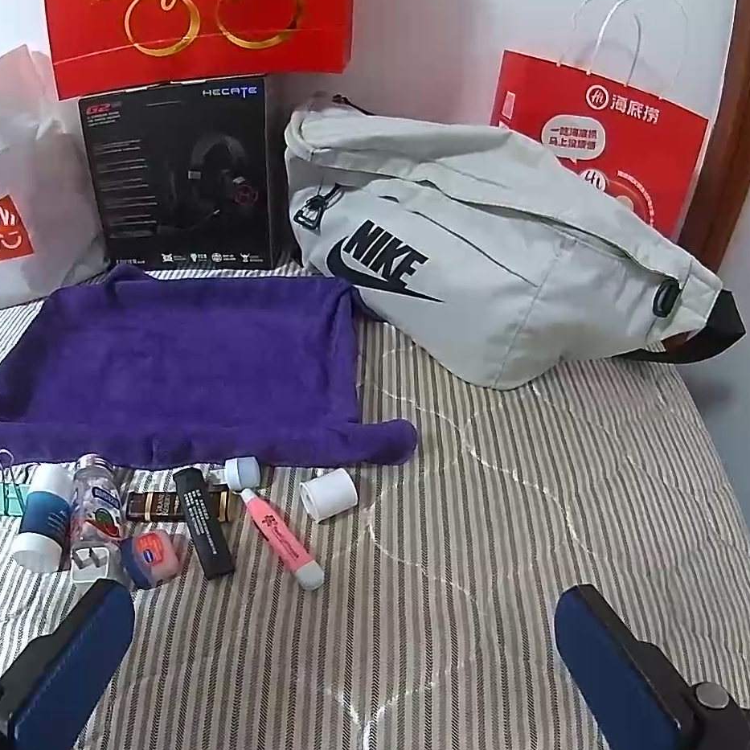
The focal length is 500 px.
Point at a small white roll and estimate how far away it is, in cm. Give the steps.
Location: (333, 493)
Opposite edges: (303, 505), (354, 484)
Span in the image = √((354 - 303)² + (505 - 484)²) = 55 px
Real span ≈ 3.7 cm
Depth = focal length · real span / span in the image = 500 · 3.7 / 55 = 33.6 cm
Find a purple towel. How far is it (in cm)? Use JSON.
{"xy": [149, 374], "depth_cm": 42.7}
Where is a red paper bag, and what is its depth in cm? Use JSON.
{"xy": [637, 145], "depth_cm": 38.4}
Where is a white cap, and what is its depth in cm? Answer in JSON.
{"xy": [310, 573], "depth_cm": 30.4}
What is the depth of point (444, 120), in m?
0.482
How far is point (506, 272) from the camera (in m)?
0.347
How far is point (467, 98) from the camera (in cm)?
45.7
